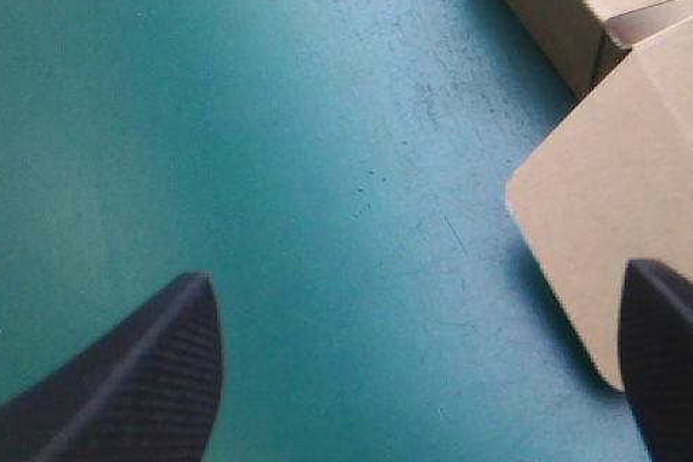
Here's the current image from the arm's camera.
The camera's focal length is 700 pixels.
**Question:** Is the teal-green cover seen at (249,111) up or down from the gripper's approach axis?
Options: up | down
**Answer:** down

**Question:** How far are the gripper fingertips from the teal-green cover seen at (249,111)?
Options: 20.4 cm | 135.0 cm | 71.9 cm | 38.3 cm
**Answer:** 38.3 cm

